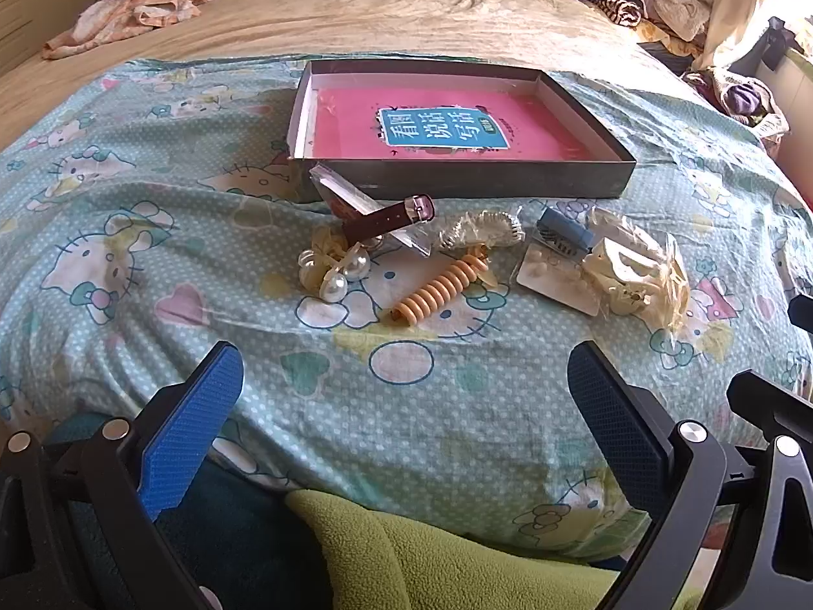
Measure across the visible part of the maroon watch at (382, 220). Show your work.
True size ~ 6.0 cm
Opposite edges: (343, 234), (433, 203)
Apparent size = sqrt((433 - 343)**2 + (234 - 203)**2) = 95 px
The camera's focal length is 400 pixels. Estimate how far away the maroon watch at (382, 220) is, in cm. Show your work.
Depth = focal length * true size / apparent size = 400 * 6.0 / 95 = 25.3 cm
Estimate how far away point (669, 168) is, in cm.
39.5
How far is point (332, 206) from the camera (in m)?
0.251
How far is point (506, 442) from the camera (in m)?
0.198
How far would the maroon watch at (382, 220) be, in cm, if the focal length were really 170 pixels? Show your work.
Depth = focal length * true size / apparent size = 170 * 6.0 / 95 = 10.7 cm
